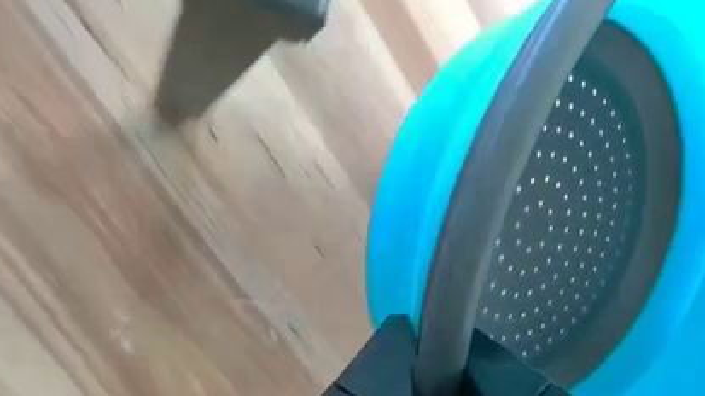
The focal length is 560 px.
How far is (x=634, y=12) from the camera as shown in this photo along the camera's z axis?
0.138m

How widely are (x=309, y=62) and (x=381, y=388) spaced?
16.3 centimetres

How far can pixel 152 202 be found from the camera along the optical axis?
0.633 ft

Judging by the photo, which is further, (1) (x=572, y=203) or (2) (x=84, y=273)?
(2) (x=84, y=273)

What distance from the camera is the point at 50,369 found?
0.181 m

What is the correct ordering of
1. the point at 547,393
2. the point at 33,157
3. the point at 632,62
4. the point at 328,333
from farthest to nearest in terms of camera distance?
the point at 328,333
the point at 33,157
the point at 632,62
the point at 547,393

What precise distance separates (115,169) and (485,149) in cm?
14.8

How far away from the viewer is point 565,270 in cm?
15.3

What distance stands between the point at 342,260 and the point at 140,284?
7.6 cm

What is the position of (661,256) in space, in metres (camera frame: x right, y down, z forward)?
(0.094, 0.018, 0.163)

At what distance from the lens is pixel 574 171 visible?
5.80 inches

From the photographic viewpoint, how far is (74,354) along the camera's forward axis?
184 millimetres

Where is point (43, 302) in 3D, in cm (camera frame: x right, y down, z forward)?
(-9.9, 3.4, 18.0)

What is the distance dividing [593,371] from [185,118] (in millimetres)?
157

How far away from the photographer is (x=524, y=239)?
145 mm

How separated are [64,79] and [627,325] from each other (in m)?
0.192

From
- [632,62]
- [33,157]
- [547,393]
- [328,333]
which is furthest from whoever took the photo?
[328,333]

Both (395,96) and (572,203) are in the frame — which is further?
(395,96)

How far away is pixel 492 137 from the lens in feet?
0.250

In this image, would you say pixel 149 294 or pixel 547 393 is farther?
pixel 149 294

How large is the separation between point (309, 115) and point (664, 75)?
0.397ft

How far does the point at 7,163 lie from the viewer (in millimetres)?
176

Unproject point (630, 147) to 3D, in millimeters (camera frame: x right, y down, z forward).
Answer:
(78, -14, 153)
